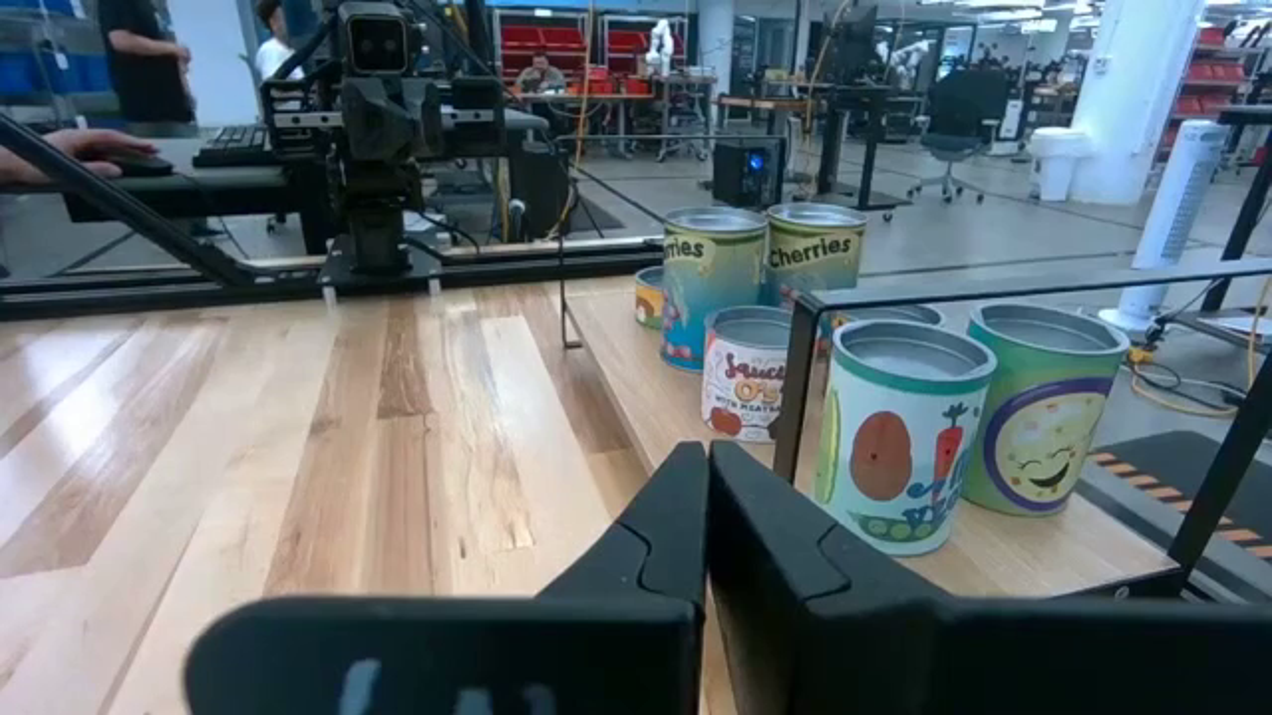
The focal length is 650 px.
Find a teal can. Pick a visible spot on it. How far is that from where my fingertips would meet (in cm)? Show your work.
Where the fingertips would meet: at (709, 475), depth ≈ 10.9 cm
Teal can: at (712, 245), depth ≈ 40.5 cm
Forward = object depth - fingertip depth = 40.5 - 10.9 = 29.6 cm
Right of the fingertips ≈ 3.1 cm
Down from the fingertips ≈ -9.3 cm
Distance = sqrt(forward^2 + right^2 + down^2) = sqrt(29.6^2 + 3.1^2 + (-9.3)^2) = 31.2 cm
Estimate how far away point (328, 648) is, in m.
0.036
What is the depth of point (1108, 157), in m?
4.445
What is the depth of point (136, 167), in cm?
105.2
